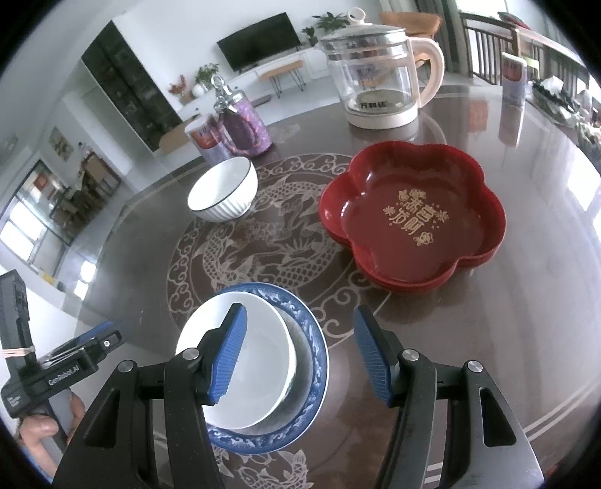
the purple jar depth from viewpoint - 37.3 cm.
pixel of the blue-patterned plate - (312, 380)
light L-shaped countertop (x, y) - No light L-shaped countertop in this image.
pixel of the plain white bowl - (259, 361)
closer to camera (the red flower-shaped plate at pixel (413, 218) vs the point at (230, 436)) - The point at (230, 436).
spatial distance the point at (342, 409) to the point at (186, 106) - 334.8 cm.
